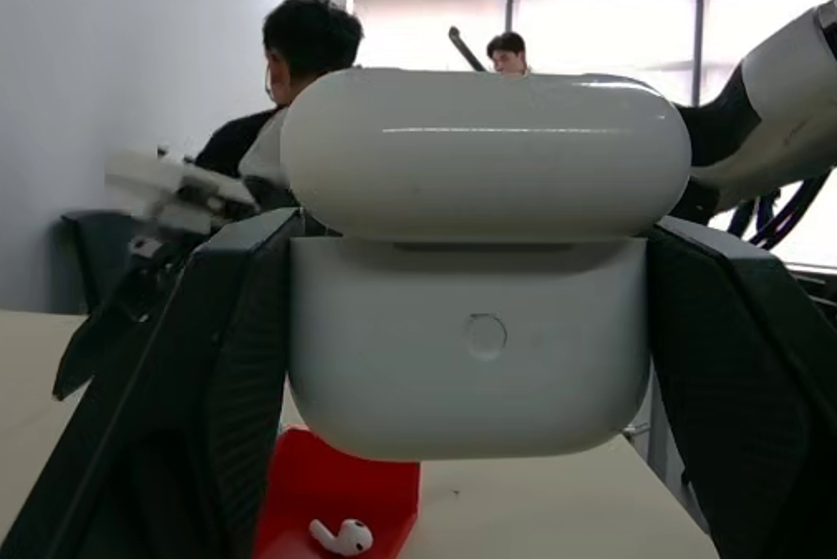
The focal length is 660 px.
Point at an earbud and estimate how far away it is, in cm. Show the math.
Position in the image: (353, 538)
Endpoints: (314, 538), (372, 538)
Size in the image = 372 - 314 = 58 px
Physical size ~ 3.0 cm
Distance = focal length * physical size / size in the image = 660 * 3.0 / 58 = 34.1 cm
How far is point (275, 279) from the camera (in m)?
0.084
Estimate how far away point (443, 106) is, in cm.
8.0
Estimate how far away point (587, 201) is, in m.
0.080
